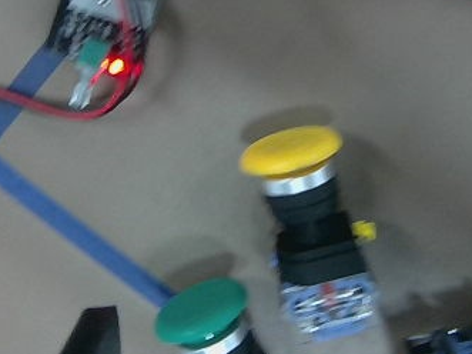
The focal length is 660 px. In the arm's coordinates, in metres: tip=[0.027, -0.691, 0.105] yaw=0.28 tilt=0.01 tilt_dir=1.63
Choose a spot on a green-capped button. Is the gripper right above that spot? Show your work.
Green-capped button: at (198, 317)
Going straight down, the gripper lands at: (300, 217)
Offset right in the picture ≈ -0.038 m
Offset up in the picture ≈ -0.038 m
Picture right, in the arm's axes = (cos(yaw), sin(yaw)) = (cos(0.28), sin(0.28)) = (0.961, 0.276)
Picture up, in the arm's axes = (-sin(yaw), cos(yaw)) = (-0.276, 0.961)
Move = offset right × picture right + offset up × picture up = -0.038 × (0.961, 0.276) + (-0.038) × (-0.276, 0.961) = (-0.026, -0.047) m
New position = tip + move = (0.027, -0.691) + (-0.026, -0.047) = (0.001, -0.738) m
Length of the move = √((-0.026)² + (-0.047)²) = 0.054 m
Lined up (within 0.02 m)? 0.054 ≥ 0.02, so no
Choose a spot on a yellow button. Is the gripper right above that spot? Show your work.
Yellow button: at (297, 150)
Going straight down, the gripper lands at: (300, 217)
Offset right in the picture ≈ 0.000 m
Offset up in the picture ≈ 0.025 m
Picture right, in the arm's axes = (cos(yaw), sin(yaw)) = (cos(0.28), sin(0.28)) = (0.961, 0.276)
Picture up, in the arm's axes = (-sin(yaw), cos(yaw)) = (-0.276, 0.961)
Move = offset right × picture right + offset up × picture up = 0.000 × (0.961, 0.276) + 0.025 × (-0.276, 0.961) = (-0.007, 0.024) m
New position = tip + move = (0.027, -0.691) + (-0.007, 0.024) = (0.020, -0.667) m
Length of the move = √((-0.007)² + 0.024²) = 0.025 m
Lined up (within 0.02 m)? 0.025 ≥ 0.02, so no
